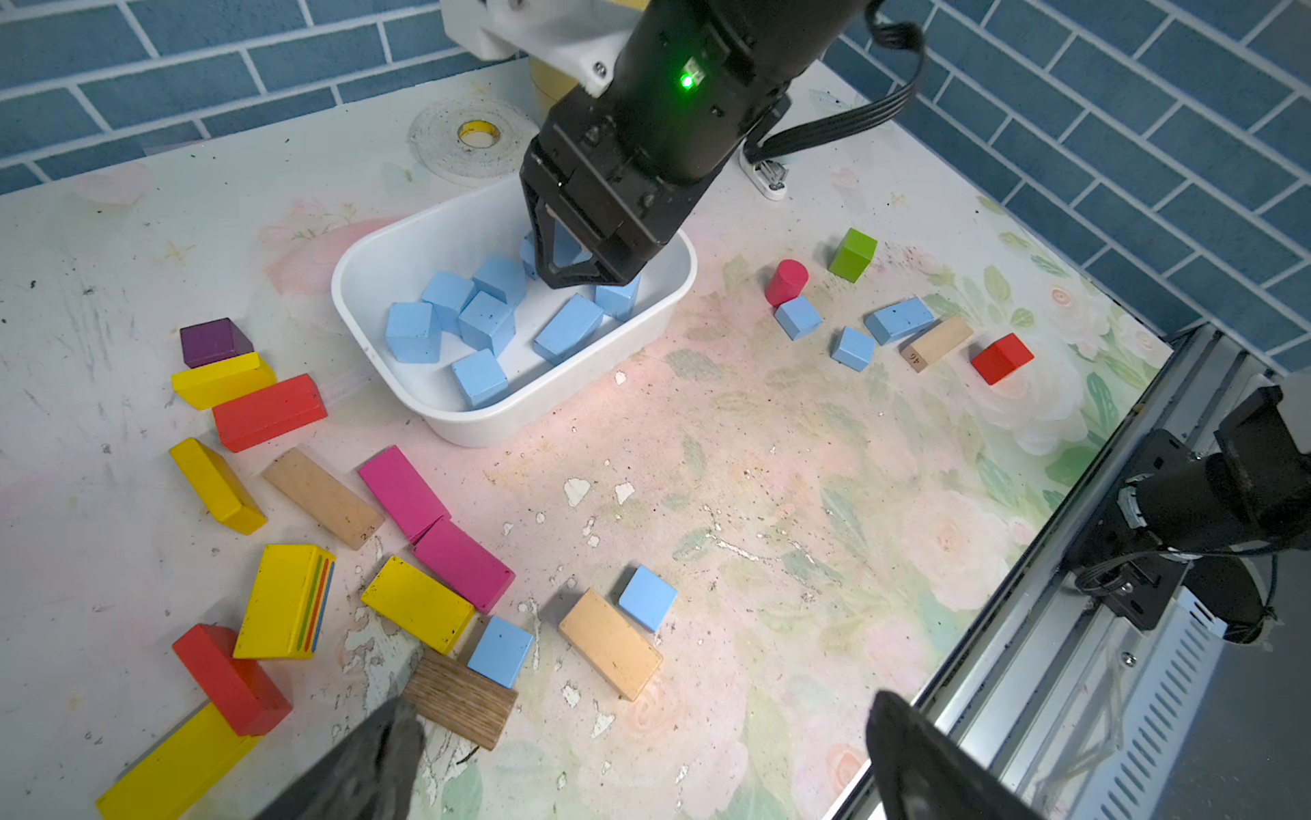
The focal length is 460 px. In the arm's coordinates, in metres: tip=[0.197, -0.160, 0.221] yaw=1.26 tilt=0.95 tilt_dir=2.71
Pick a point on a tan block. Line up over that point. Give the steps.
Tan block: at (609, 644)
Going straight down, the gripper lands at: (585, 692)
Offset right in the image ≈ 0.011 m
Offset up in the image ≈ 0.024 m
Image right, in the arm's axes = (cos(yaw), sin(yaw)) = (cos(1.26), sin(1.26)) = (0.306, 0.952)
Image up, in the arm's axes = (-sin(yaw), cos(yaw)) = (-0.952, 0.306)
Move = offset right * image right + offset up * image up = 0.011 * (0.306, 0.952) + 0.024 * (-0.952, 0.306) = (-0.019, 0.018) m
Goal = tip + move = (0.197, -0.160) + (-0.019, 0.018) = (0.178, -0.142) m
Length of the move = sqrt((-0.019)^2 + 0.018^2) = 0.026 m
Lined up already (within 0.02 m)? 0.026 >= 0.02, so no
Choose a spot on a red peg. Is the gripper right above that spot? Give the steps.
Red peg: at (786, 281)
Going straight down, the gripper lands at: (585, 692)
Offset right in the image ≈ 0.164 m
Offset up in the image ≈ 0.305 m
Image right, in the arm's axes = (cos(yaw), sin(yaw)) = (cos(1.26), sin(1.26)) = (0.306, 0.952)
Image up, in the arm's axes = (-sin(yaw), cos(yaw)) = (-0.952, 0.306)
Move = offset right * image right + offset up * image up = 0.164 * (0.306, 0.952) + 0.305 * (-0.952, 0.306) = (-0.240, 0.249) m
Goal = tip + move = (0.197, -0.160) + (-0.240, 0.249) = (-0.043, 0.089) m
Length of the move = sqrt((-0.240)^2 + 0.249^2) = 0.346 m
Lined up (within 0.02 m)? 0.346 >= 0.02, so no
